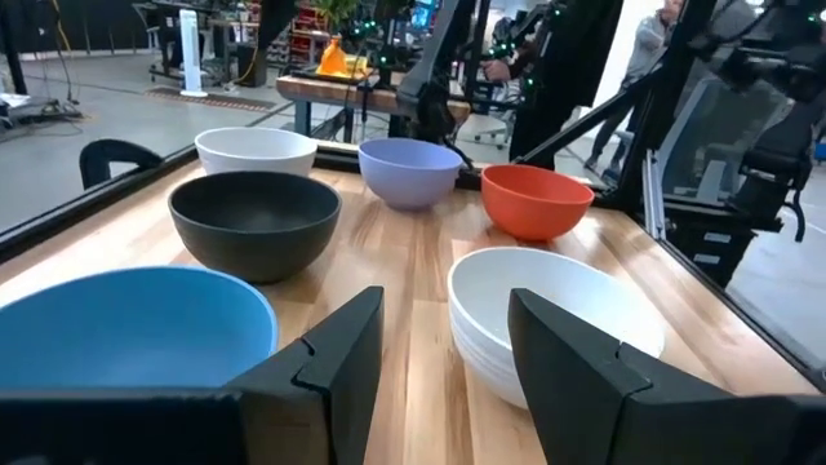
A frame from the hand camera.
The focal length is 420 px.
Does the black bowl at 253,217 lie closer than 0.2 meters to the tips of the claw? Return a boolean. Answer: False
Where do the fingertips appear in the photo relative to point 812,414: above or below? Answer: Above
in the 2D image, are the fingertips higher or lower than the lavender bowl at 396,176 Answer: Lower
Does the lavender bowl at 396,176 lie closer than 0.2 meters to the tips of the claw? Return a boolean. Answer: False
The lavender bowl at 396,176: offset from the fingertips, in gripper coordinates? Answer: 0.036 meters left; 0.054 meters down; 0.429 meters forward
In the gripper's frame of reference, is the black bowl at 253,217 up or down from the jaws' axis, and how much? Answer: 0.074 meters down
